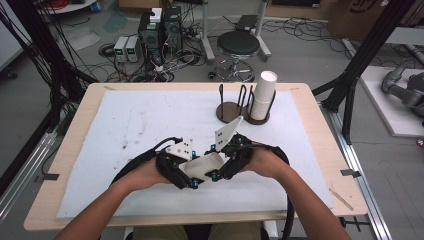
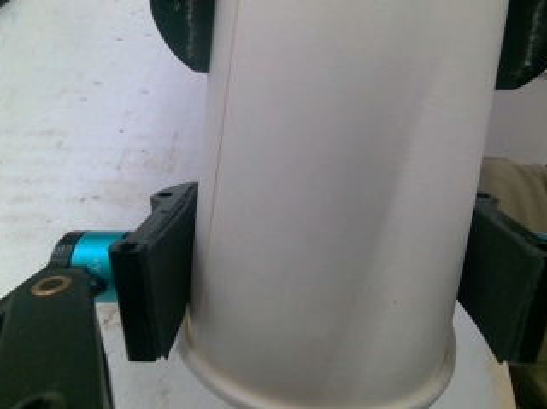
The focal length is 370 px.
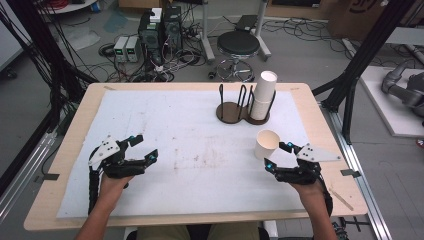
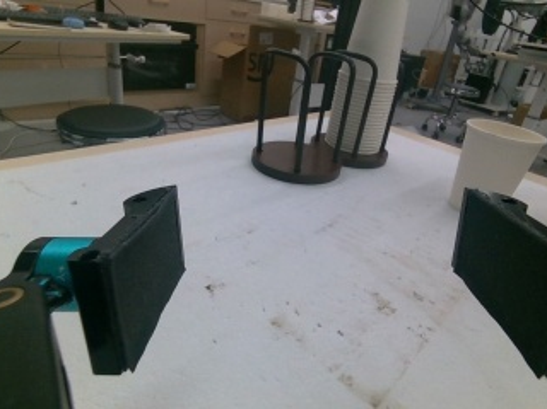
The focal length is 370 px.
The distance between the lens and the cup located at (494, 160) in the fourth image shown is 34.7cm.
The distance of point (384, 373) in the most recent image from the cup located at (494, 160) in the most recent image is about 25.1cm.
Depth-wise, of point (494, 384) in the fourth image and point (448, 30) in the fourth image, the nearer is point (494, 384) in the fourth image.
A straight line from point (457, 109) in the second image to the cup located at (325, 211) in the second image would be 3.0cm long.
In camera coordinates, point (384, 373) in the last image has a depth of 20.0cm.
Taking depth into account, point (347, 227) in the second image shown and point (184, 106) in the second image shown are 19.0cm apart.
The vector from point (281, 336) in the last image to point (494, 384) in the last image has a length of 12.3cm.
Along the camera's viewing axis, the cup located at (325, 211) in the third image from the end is 6.8cm out.
